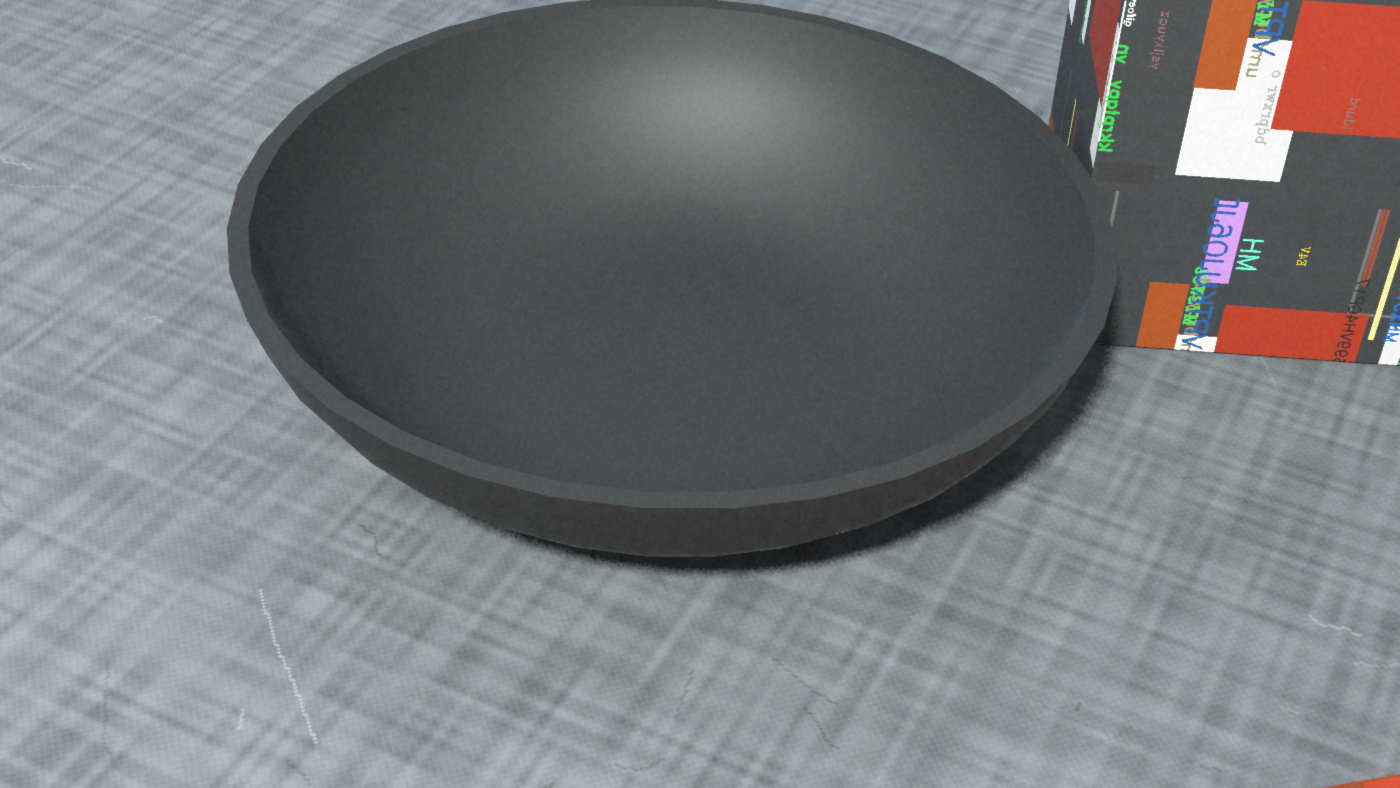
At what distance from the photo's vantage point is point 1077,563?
0.288 m

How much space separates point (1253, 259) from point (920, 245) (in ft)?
0.172

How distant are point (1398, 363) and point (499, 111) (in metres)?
0.153

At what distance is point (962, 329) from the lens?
0.313m

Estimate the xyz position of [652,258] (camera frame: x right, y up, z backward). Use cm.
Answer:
(-0.8, 2.3, -33.5)

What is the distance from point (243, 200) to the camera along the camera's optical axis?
0.293 meters

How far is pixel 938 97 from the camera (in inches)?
13.02

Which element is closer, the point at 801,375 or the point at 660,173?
the point at 801,375

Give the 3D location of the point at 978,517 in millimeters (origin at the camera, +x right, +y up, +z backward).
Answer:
(41, -18, -295)

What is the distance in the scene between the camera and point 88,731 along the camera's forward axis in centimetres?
25.7

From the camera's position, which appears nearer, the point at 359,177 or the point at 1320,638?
the point at 1320,638

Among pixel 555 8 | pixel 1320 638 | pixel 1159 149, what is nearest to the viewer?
pixel 1320 638

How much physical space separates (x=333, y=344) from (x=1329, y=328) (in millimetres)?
157

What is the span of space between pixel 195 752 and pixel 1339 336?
0.188 meters

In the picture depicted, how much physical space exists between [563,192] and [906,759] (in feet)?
0.411

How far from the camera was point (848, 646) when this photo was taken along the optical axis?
0.898ft

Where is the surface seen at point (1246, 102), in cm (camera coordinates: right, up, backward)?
(8.1, 4.3, -29.7)

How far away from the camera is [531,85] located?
34.1 cm

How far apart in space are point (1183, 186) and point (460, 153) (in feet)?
0.384

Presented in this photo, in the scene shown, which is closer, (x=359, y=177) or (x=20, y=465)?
(x=20, y=465)

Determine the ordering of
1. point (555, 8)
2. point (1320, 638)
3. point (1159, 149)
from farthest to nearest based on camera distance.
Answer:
point (555, 8) > point (1159, 149) > point (1320, 638)

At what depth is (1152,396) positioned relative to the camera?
318mm

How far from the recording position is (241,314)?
0.326 meters
